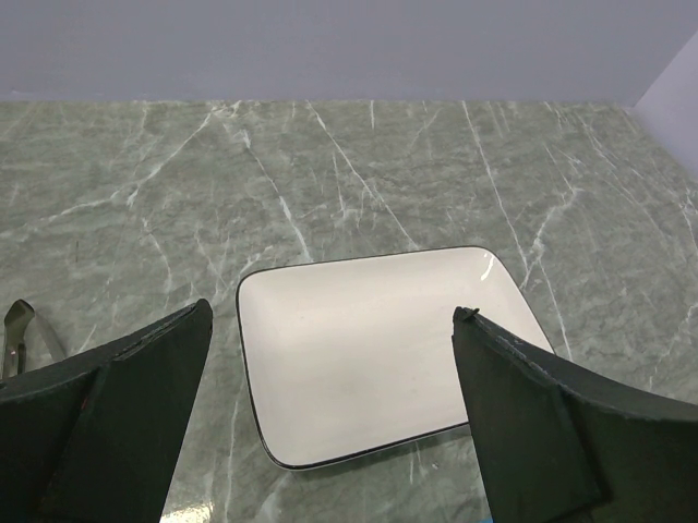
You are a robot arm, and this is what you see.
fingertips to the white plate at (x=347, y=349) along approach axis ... 83 millimetres
